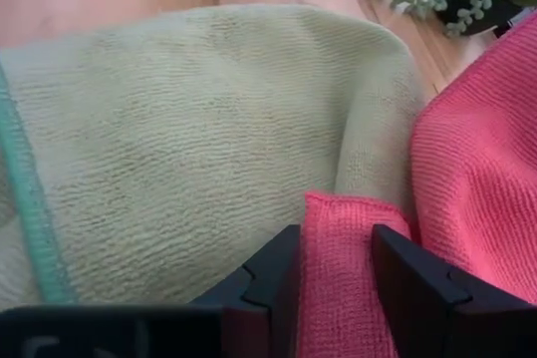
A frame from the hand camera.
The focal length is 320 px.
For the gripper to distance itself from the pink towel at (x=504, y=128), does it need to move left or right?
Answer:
Left.
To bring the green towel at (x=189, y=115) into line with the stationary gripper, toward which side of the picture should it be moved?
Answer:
Right.
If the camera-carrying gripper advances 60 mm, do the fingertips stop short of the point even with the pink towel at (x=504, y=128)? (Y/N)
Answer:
N.
